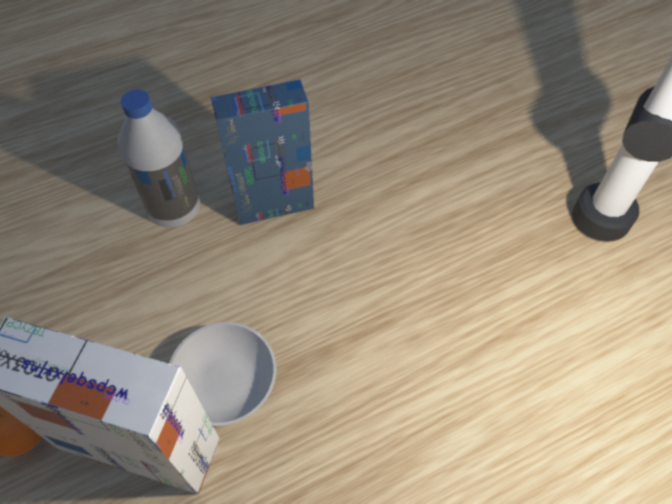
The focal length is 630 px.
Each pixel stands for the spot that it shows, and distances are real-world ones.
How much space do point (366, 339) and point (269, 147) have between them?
0.24 metres

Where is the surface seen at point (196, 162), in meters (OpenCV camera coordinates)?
(-0.189, -0.121, 0.846)

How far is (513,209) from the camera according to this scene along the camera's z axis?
2.631 ft

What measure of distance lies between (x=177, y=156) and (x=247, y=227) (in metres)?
0.13

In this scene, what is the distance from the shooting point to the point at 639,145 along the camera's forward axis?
25.47 inches

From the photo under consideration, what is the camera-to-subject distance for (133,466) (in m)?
0.59

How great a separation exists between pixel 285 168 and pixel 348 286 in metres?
0.16

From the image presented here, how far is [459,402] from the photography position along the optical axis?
0.67m

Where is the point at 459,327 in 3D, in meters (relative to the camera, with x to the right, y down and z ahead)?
(0.138, 0.085, 0.713)

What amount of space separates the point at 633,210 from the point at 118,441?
2.030 ft

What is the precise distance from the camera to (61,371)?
48.1 cm

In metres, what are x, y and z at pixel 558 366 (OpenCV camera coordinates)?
(0.240, 0.123, 0.688)

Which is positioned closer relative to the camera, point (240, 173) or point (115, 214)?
point (240, 173)

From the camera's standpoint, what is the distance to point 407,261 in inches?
29.94

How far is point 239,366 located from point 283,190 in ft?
0.71

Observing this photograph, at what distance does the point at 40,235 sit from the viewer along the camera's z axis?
0.78m

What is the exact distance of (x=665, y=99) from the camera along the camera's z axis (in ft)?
1.99

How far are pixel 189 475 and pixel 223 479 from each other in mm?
61

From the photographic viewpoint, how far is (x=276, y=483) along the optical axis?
621 millimetres
